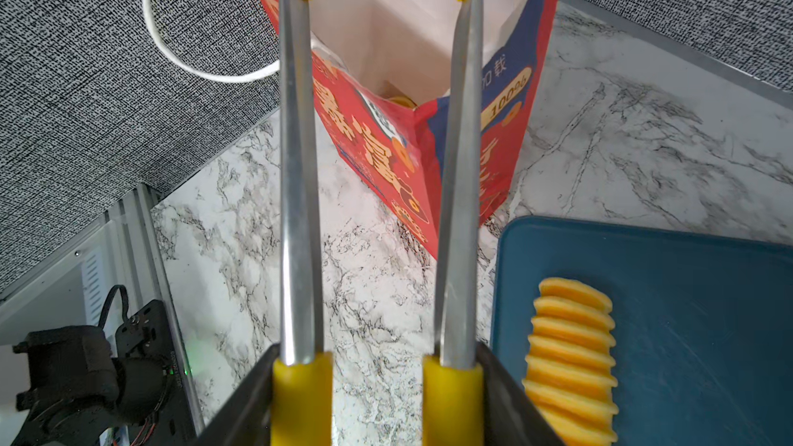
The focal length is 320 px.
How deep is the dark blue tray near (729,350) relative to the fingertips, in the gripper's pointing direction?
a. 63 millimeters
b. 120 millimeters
b
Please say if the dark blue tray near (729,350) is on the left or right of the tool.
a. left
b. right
b
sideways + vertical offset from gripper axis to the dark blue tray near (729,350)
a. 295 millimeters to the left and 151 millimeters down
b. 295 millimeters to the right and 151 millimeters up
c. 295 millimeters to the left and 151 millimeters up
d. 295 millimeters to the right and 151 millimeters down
d
